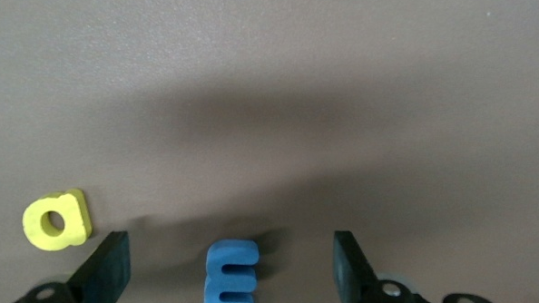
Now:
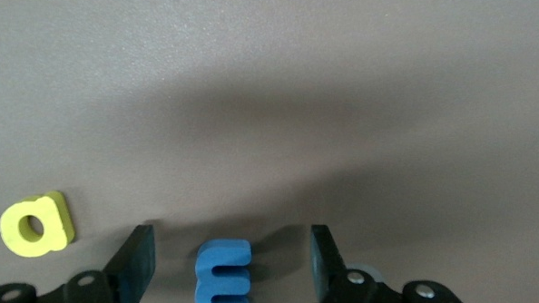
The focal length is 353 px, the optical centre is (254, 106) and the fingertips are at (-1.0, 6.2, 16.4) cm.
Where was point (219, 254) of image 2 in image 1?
[229, 254]
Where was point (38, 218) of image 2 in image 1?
[60, 214]
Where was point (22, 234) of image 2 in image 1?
[43, 229]
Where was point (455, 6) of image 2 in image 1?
[455, 33]
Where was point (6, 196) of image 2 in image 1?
[29, 192]
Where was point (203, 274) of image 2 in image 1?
[213, 271]
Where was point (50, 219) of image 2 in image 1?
[71, 216]
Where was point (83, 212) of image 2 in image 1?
[102, 210]
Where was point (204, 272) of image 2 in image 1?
[214, 270]
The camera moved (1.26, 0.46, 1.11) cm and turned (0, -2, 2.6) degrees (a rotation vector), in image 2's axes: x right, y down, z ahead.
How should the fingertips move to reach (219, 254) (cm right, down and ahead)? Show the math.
Same point in image 1: (229, 254)
Lens distortion: small
Without the rotation = (229, 254) rotated by (0, 2, -2.6) degrees = (248, 254)
Shift in x = 248 - 219 = 29 px
Pixels from centre = 248 - 254 = -6 px
Depth = (focal length · move right - pixels from centre · move ahead) / shift = (353 · 1.26 - (-6) · 1.11) / 29 = (444.78 - (-6.66)) / 29 = 451.44 / 29 = 15.6 cm
Right of the camera = (x - centre x) · depth / focal length = (219 - 254) · 15.6 / 353 = -1.5 cm
Down from the camera = (y - centre y) · depth / focal length = (254 - 106) · 15.6 / 353 = 6.5 cm
Offset = (right, down, depth) - fingertips = (-1.5, 6.5, 15.6) - (-1.0, 6.2, 16.4) = (-0.5, 0.3, -0.8) cm
Would the fingertips close on that exact spot? yes
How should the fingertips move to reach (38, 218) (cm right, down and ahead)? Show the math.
Same point in image 1: (60, 214)
Lens distortion: small
Without the rotation = (60, 214) rotated by (0, 2, -2.6) degrees = (81, 220)
Shift in x = 81 - 38 = 43 px
Pixels from centre = 81 - 254 = -173 px
Depth = (focal length · move right - pixels from centre · move ahead) / shift = (353 · 1.26 - (-173) · 1.11) / 43 = (444.78 - (-192.03)) / 43 = 636.81 / 43 = 14.8 cm
Right of the camera = (x - centre x) · depth / focal length = (38 - 254) · 14.8 / 353 = -9.1 cm
Down from the camera = (y - centre y) · depth / focal length = (218 - 106) · 14.8 / 353 = 4.7 cm
Offset = (right, down, depth) - fingertips = (-9.1, 4.7, 14.8) - (-1.0, 6.2, 16.4) = (-8.1, -1.5, -1.6) cm
Would the fingertips close on that exact spot? no
